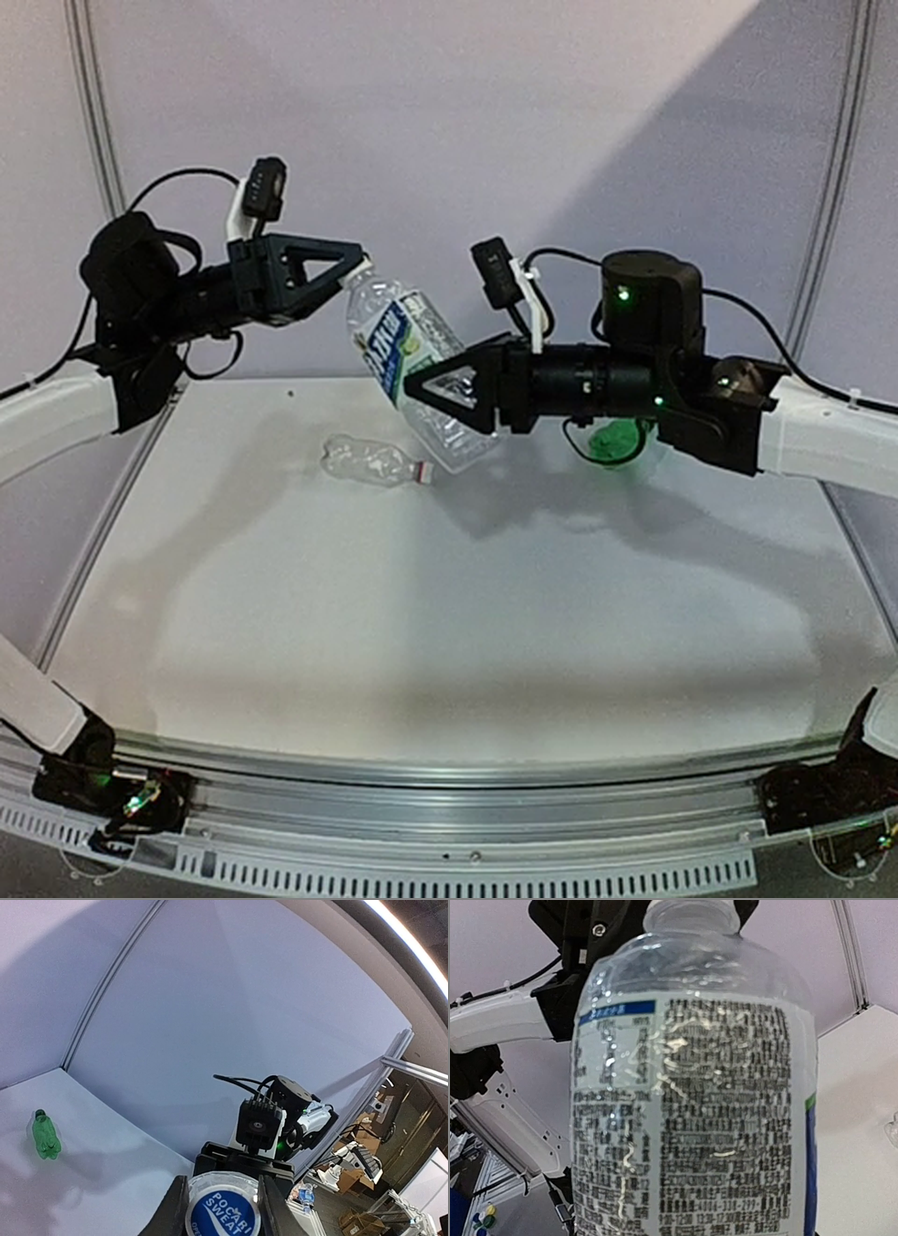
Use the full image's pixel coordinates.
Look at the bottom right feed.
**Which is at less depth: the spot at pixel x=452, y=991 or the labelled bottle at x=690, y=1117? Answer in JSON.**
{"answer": "labelled bottle at x=690, y=1117"}

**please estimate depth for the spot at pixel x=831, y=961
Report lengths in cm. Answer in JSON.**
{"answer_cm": 66.6}

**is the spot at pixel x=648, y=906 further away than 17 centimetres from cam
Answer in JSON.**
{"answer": false}

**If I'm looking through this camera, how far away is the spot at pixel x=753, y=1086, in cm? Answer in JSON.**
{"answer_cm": 5.8}

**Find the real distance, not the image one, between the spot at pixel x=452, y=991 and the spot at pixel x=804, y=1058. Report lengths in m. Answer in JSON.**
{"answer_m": 0.700}

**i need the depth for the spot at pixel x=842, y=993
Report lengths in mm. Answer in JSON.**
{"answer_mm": 713}

